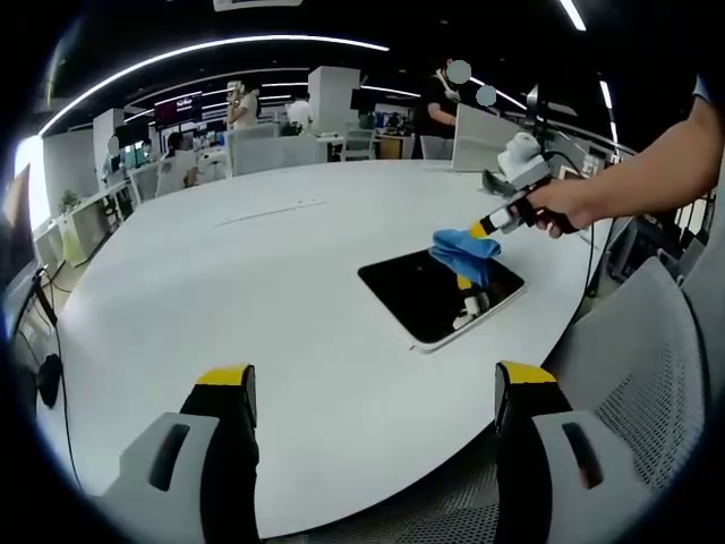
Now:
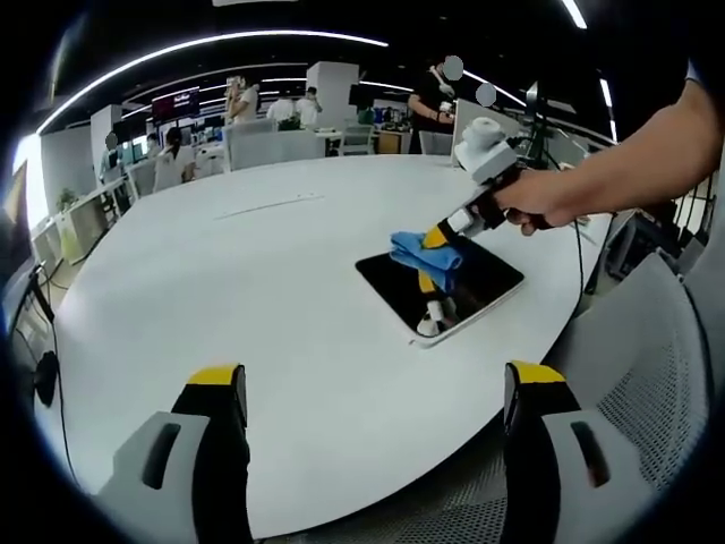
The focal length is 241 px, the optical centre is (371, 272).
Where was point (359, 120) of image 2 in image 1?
[361, 125]
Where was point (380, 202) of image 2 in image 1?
[381, 208]
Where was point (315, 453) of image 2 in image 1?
[318, 456]
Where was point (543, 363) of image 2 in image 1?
[542, 366]
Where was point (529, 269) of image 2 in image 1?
[531, 274]
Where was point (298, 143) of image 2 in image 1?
[300, 148]
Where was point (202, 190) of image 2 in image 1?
[204, 196]
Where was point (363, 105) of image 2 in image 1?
[364, 110]
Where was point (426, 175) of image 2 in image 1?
[428, 180]
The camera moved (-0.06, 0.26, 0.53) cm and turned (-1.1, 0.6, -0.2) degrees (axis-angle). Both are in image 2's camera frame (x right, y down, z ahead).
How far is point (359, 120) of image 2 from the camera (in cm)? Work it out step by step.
Match in image 1: (361, 125)
Lens distortion: too large to triangulate
Depth: about 330.5 cm
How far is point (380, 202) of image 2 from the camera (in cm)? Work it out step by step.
Match in image 1: (381, 208)
Lens distortion: small
Corrected for the turn = (381, 208) rotated by (1.1, -0.6, 0.2) degrees = (379, 203)
Disparity in x = 379 - 380 = -1 px, too small to triangulate
Depth: about 59.8 cm
